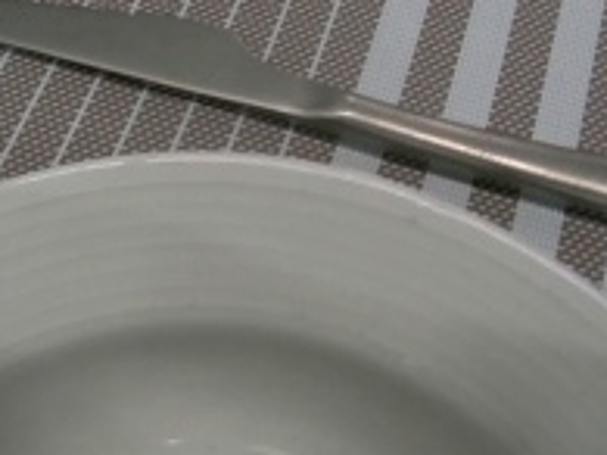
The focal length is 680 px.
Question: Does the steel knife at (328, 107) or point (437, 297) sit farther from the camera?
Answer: My answer is the steel knife at (328, 107).

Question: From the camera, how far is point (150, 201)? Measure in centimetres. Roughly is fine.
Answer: Depth: 12cm.

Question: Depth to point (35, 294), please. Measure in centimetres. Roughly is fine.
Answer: Somewhere near 12cm.

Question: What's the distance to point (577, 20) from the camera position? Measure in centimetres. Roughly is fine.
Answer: Its depth is about 19cm.

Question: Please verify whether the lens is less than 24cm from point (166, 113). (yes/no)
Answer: Yes.

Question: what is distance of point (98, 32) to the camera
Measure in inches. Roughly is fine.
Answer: I'd estimate 7in.

